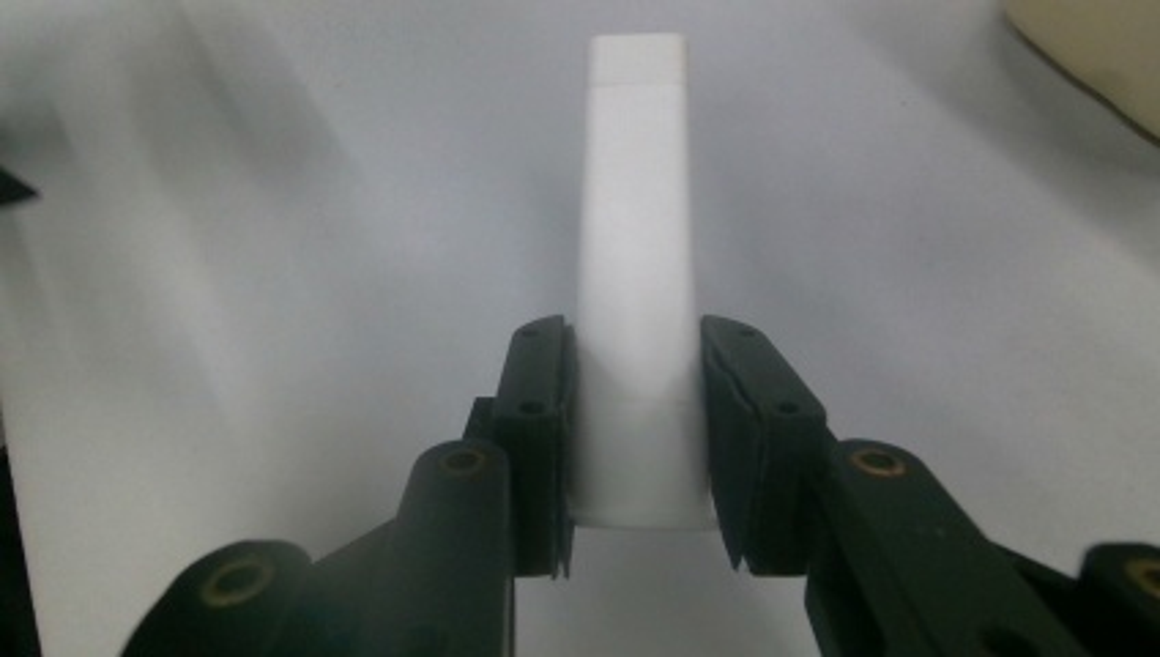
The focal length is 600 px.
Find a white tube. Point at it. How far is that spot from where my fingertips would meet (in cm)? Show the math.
Where the fingertips would meet: pixel (626, 362), depth: about 11.2 cm
White tube: pixel (638, 485), depth: about 7.8 cm
Ahead = object depth - fingertip depth = 7.8 - 11.2 = -3.4 cm
Right of the fingertips: about -0.1 cm
Down from the fingertips: about 1.4 cm
Straight-line distance = sqrt(ahead^2 + right^2 + down^2) = sqrt((-3.4)^2 + (-0.1)^2 + 1.4^2) = 3.7 cm
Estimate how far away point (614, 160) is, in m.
0.088
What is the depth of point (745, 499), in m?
0.070
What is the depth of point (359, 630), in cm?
4.7
